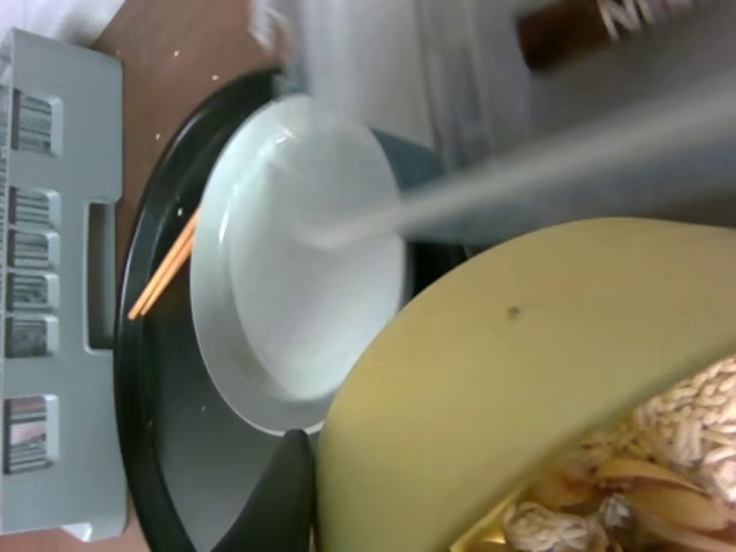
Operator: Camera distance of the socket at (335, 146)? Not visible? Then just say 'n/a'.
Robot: n/a
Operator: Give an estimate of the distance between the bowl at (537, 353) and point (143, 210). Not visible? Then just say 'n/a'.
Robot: 40.6 cm
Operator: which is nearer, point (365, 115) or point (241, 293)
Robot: point (365, 115)
